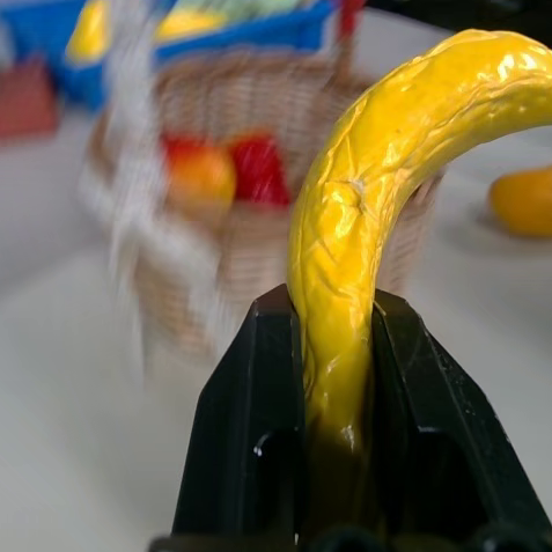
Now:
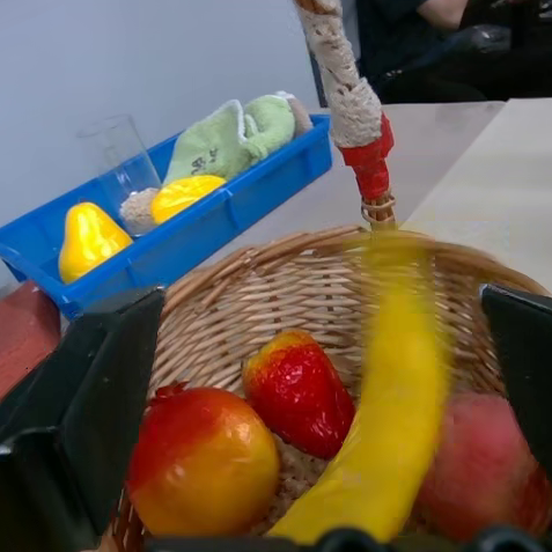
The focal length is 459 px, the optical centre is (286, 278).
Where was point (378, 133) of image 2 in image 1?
out of view
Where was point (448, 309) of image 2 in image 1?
hidden
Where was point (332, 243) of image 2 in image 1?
[310, 66]
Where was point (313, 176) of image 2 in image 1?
[302, 52]
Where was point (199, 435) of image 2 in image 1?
[185, 158]
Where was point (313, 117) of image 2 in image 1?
out of view
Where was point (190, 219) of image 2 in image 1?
[192, 46]
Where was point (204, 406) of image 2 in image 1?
[191, 145]
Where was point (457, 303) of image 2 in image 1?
hidden
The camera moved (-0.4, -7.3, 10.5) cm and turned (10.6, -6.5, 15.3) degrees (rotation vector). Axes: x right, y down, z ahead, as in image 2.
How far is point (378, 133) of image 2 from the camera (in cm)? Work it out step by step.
Same point in image 1: out of view, so can't triangulate
Depth ≈ 18.6 cm
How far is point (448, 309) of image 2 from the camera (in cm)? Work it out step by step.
Same point in image 1: hidden, so can't triangulate
Depth ≈ 21.7 cm
